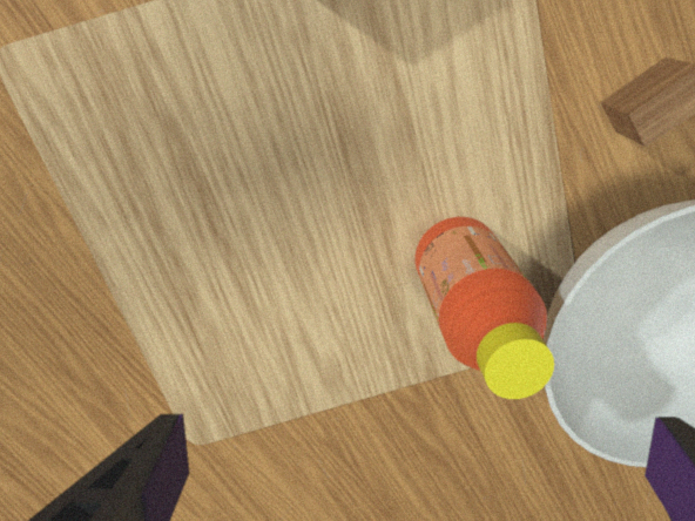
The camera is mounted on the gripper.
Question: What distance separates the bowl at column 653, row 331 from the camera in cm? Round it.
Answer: Close to 39 centimetres.

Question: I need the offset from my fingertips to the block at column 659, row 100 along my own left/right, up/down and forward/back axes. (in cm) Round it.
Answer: Travel 13 centimetres right, 4 centimetres up and 21 centimetres forward.

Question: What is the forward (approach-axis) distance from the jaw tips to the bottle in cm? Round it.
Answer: About 15 centimetres.

